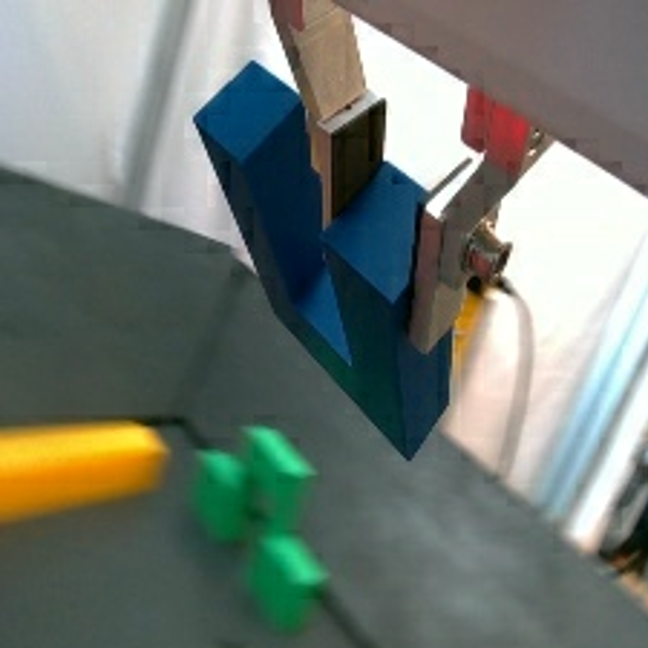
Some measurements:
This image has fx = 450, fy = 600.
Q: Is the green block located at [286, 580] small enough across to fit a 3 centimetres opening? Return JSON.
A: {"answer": false}
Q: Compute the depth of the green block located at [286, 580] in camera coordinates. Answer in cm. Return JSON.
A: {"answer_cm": 41.2}
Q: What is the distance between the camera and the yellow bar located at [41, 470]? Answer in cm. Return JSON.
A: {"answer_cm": 36.9}
